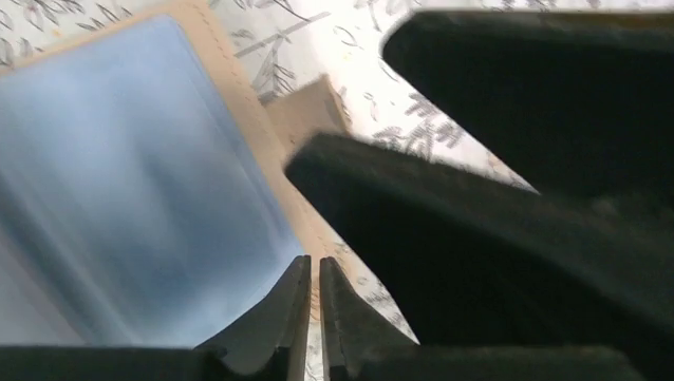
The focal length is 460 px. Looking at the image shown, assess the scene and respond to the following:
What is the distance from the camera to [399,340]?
0.08 meters

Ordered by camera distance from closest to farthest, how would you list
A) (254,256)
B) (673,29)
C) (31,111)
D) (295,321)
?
(673,29), (295,321), (31,111), (254,256)

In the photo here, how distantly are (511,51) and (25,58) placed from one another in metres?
0.12

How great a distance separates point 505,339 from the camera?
0.07 m

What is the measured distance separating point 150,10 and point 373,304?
0.449 feet

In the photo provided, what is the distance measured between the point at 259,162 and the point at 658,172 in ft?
0.37

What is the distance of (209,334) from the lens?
0.481 ft

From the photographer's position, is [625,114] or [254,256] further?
[254,256]

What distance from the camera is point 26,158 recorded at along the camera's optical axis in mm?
114

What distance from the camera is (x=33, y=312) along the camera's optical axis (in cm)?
11.6

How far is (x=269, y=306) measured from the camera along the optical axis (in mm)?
98

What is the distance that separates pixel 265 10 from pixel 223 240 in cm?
8.2

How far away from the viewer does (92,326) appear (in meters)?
0.12

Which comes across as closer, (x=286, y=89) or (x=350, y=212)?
(x=350, y=212)

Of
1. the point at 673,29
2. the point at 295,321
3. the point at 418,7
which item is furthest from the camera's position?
the point at 418,7

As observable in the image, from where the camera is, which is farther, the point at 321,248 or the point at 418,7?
the point at 418,7

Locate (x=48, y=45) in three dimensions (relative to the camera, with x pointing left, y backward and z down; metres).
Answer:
(0.079, -0.123, -0.040)

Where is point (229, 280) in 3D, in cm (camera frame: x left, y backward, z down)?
(3.6, -15.0, 3.0)

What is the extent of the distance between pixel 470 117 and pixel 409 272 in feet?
0.13

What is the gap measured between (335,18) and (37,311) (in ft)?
0.46

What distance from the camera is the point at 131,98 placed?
129 millimetres

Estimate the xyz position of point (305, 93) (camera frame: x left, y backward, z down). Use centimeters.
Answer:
(1.1, -16.2, -3.4)

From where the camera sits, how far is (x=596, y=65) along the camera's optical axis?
74 mm
